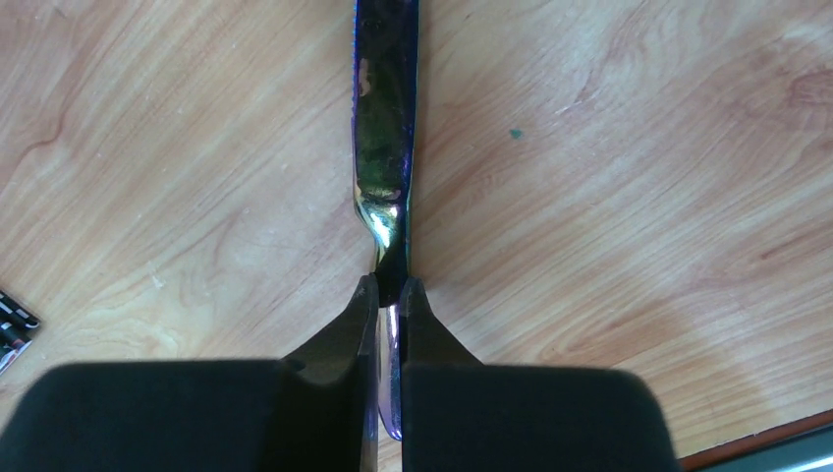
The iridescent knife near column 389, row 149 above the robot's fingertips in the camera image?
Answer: yes
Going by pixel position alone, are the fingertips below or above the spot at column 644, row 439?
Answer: above
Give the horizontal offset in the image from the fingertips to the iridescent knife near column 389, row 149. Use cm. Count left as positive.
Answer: 0.1
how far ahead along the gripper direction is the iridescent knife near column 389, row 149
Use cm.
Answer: 1.9
